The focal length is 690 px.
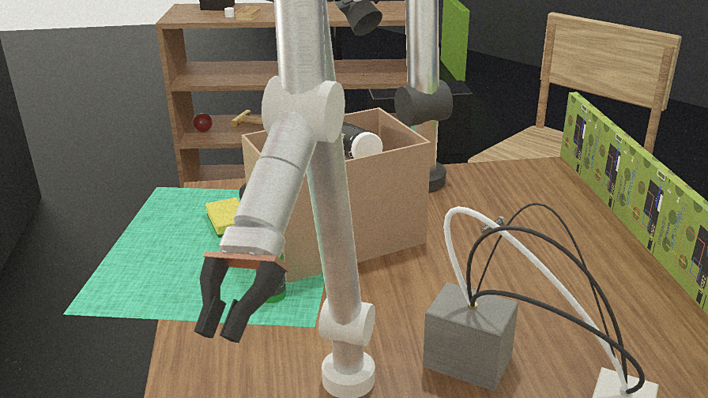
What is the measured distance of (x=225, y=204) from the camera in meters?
1.48

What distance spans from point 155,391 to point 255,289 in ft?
1.77

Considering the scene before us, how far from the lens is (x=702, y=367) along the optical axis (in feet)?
3.50

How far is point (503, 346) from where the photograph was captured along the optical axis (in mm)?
1011

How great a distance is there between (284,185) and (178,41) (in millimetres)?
1919

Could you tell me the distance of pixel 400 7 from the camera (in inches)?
91.41

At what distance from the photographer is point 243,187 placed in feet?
4.92

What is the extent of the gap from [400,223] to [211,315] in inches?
29.97

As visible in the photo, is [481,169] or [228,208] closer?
[228,208]

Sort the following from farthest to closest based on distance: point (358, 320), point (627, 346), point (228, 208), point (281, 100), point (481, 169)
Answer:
point (481, 169)
point (228, 208)
point (627, 346)
point (358, 320)
point (281, 100)

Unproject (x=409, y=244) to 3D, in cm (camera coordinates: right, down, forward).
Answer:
(11.0, 9.0, 137.0)

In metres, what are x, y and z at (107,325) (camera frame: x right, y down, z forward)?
(-0.785, 0.403, 2.205)

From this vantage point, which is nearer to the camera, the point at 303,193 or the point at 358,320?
the point at 358,320

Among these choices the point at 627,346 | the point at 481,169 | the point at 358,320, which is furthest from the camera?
the point at 481,169

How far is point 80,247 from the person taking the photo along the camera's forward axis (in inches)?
102.84

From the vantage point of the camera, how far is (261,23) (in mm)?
2179

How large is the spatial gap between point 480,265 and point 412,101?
15.17 inches

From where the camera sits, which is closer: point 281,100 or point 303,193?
point 281,100

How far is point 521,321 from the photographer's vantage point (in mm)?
1171

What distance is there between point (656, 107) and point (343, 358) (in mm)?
1499

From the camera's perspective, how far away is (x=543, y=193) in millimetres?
1567

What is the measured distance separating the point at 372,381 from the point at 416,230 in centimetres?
40.6

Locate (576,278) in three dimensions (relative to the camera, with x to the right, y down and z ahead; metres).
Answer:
(0.410, 0.146, 1.277)
